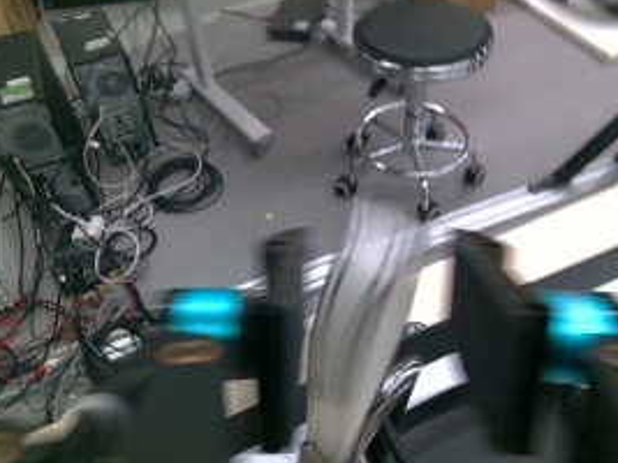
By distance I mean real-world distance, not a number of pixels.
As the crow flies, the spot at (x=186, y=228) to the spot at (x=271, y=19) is 1.17m.
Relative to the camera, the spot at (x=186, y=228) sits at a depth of 1.41m.
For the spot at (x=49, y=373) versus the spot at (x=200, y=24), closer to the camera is the spot at (x=49, y=373).
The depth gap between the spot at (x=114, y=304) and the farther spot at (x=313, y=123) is 0.49m.
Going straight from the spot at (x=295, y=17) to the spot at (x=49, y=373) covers 1.68m.
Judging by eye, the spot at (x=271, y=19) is 2.16m from the camera.
